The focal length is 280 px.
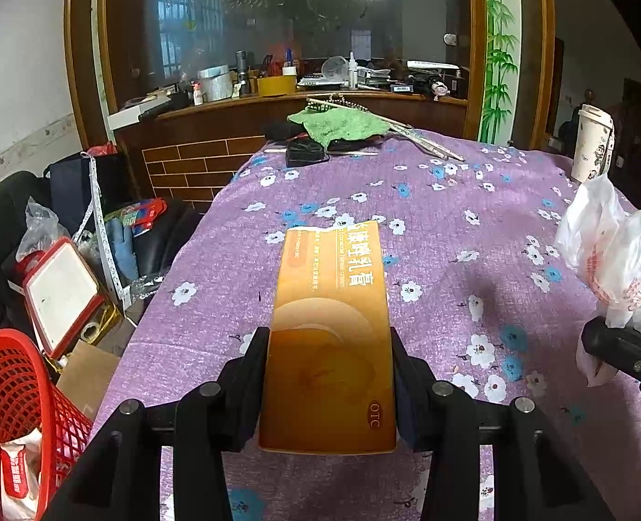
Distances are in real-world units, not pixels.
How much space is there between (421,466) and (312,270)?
0.379 feet

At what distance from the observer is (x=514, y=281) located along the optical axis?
0.208 m

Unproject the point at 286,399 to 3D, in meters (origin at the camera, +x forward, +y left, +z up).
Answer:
(0.089, 0.012, -0.047)

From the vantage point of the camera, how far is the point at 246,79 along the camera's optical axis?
0.750 metres

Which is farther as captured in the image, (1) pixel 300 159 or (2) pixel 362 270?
(1) pixel 300 159

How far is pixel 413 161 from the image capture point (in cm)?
41.9

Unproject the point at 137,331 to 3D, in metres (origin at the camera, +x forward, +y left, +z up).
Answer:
(0.187, 0.147, -0.056)

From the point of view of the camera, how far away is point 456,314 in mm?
187

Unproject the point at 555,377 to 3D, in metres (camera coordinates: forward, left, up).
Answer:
(0.134, -0.163, -0.082)

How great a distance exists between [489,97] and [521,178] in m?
0.565

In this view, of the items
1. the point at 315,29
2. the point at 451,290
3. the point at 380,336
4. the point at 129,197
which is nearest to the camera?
the point at 380,336

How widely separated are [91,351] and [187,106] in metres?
0.756

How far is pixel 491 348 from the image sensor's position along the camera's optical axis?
16.2 cm

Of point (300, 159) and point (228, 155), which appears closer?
point (300, 159)

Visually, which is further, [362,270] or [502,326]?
[502,326]

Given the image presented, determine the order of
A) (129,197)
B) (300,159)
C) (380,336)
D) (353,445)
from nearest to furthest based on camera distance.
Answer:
(353,445)
(380,336)
(300,159)
(129,197)

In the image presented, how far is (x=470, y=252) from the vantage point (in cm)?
24.0

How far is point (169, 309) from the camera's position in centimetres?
19.7

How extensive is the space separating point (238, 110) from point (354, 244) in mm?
738

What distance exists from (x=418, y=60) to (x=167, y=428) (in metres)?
0.986

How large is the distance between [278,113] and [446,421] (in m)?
0.764

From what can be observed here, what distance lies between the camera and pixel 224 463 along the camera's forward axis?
113mm

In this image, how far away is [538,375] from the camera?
0.139m
